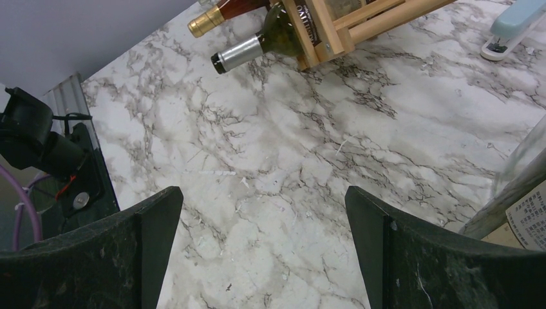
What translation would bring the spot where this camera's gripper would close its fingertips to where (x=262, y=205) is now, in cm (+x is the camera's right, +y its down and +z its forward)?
(-1.0, 4.2, 19.9)

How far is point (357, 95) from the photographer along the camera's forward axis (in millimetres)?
386

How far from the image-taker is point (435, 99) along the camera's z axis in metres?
0.348

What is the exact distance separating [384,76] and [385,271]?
349 mm

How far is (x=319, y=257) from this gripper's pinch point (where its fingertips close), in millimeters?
183

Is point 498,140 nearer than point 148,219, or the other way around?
point 148,219

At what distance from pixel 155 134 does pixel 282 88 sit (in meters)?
0.227

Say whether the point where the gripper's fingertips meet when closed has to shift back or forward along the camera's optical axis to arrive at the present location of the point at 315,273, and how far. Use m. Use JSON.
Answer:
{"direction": "forward", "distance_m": 0.143}

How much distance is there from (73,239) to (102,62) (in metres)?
0.725

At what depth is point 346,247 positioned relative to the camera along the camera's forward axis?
295 millimetres

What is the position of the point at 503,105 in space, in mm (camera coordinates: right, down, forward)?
(265, -59, 320)

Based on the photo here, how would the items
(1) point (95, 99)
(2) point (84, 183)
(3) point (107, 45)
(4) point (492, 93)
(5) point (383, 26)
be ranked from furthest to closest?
(3) point (107, 45) → (1) point (95, 99) → (2) point (84, 183) → (4) point (492, 93) → (5) point (383, 26)

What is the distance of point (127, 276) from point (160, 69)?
0.542 meters

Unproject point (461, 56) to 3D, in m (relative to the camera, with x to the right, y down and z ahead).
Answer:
(0.249, -0.132, 0.367)

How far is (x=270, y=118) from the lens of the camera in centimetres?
41.2

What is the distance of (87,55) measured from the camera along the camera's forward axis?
636mm

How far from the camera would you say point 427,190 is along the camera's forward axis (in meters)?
0.299

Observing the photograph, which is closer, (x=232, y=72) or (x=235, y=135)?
(x=235, y=135)

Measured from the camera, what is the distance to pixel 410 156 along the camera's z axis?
323mm

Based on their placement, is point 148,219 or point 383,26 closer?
point 148,219

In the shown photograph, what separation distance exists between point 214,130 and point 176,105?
107 millimetres

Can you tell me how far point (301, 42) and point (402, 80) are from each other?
0.157 meters

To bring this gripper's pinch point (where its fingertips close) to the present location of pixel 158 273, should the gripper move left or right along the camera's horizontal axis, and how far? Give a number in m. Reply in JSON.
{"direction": "left", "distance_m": 0.044}

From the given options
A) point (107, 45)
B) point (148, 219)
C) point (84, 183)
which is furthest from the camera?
point (107, 45)

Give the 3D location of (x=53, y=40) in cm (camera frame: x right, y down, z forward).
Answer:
(-47.0, -24.6, 58.7)

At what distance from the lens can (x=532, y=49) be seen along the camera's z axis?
344 millimetres

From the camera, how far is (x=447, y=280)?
0.205 feet
